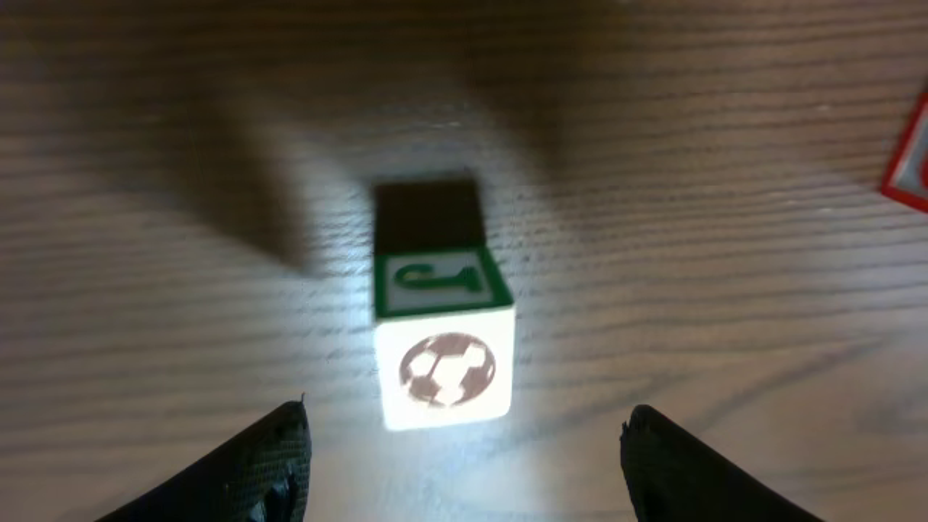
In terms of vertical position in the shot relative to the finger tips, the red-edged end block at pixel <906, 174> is further up.
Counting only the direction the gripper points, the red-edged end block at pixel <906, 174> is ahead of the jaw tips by 6.3 cm.
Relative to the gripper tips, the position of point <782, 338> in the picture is higher.
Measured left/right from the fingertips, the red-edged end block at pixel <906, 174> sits 12.9 cm to the right.
